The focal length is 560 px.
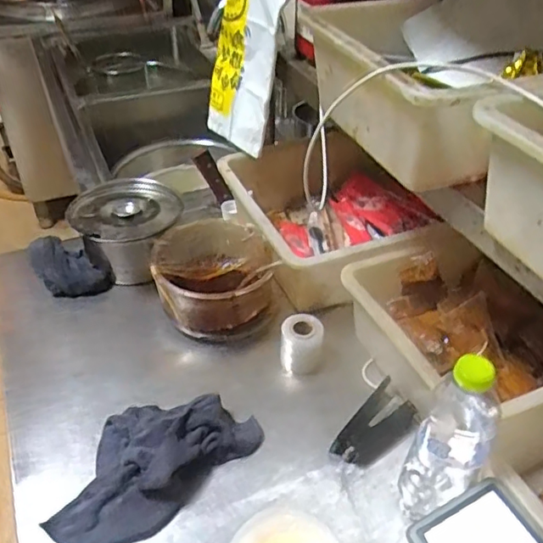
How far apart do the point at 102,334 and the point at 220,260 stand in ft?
0.666

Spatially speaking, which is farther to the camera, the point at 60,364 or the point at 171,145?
the point at 171,145

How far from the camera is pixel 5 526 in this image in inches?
57.10

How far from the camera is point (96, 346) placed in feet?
2.592

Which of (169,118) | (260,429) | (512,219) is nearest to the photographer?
(512,219)

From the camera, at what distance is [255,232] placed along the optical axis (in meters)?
0.839

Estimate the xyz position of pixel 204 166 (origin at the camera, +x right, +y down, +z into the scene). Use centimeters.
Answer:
(-12.1, -19.1, 101.7)

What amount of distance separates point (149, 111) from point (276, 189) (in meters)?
0.753

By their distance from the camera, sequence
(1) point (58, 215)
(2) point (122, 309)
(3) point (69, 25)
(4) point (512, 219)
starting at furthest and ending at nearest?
(1) point (58, 215)
(3) point (69, 25)
(2) point (122, 309)
(4) point (512, 219)

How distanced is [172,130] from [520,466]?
1415 mm

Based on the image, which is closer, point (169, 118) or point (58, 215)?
point (169, 118)

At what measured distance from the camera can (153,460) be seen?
0.589 metres

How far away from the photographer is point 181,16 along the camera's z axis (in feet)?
6.903

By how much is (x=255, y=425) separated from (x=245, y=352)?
0.136m

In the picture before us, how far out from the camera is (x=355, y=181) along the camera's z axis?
104.3 centimetres

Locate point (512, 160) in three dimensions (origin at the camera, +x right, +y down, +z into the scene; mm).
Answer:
(194, -89, 449)

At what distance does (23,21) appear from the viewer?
1.823 metres

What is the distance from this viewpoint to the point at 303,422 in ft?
2.236

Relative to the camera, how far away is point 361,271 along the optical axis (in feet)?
2.489

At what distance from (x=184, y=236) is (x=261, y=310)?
0.538 ft

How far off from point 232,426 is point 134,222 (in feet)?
1.187

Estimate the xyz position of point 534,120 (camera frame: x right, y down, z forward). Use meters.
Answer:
(0.216, -0.124, 0.457)

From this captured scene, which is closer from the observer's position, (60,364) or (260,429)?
(260,429)
